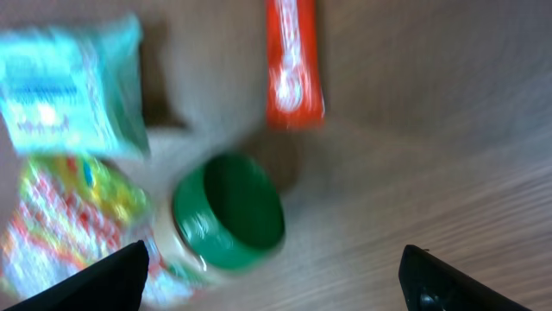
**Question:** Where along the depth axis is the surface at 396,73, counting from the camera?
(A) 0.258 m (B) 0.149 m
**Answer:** (B)

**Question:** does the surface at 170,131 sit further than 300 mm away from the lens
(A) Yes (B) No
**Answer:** (B)

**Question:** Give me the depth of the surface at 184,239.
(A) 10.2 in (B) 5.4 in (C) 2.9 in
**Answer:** (B)

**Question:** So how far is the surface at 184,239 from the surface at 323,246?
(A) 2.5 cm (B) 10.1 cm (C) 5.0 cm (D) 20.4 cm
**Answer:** (B)

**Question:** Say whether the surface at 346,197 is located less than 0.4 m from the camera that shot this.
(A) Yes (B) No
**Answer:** (A)

